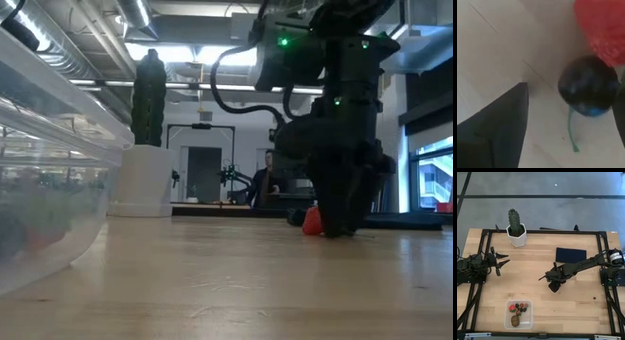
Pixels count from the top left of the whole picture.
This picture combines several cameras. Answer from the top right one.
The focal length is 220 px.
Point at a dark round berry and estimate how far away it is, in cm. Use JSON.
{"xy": [588, 86], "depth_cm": 8.7}
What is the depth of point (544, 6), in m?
0.100
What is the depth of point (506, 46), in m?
0.105
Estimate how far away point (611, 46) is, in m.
0.079
